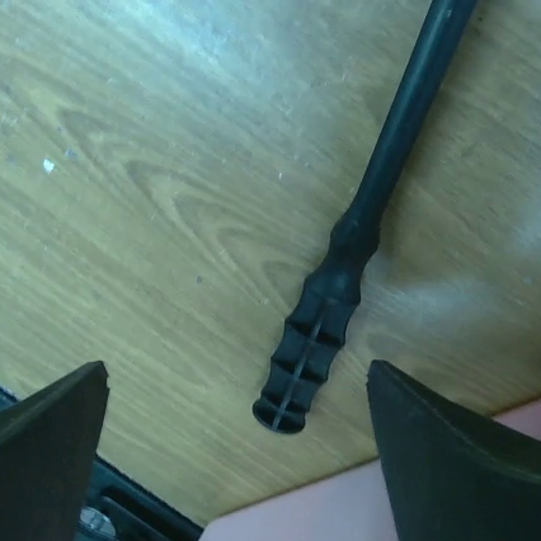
I need to line up with the ribbed handle at (311, 346). How far sideways in centimetres? Return JSON. Use signs: + is right.

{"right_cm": 2.6}

How far forward along the gripper's pointing direction does the ribbed handle at (311, 346) sit relative to the gripper's fingertips in centimetres? Return JSON.

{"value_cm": 2.3}

